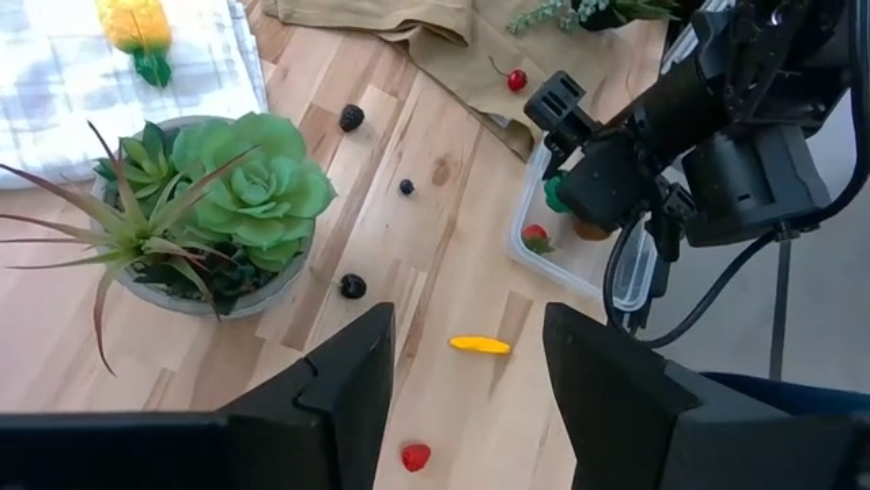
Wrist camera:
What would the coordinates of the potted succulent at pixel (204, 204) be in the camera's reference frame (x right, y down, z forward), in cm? -13.1, -2.5, 24.7
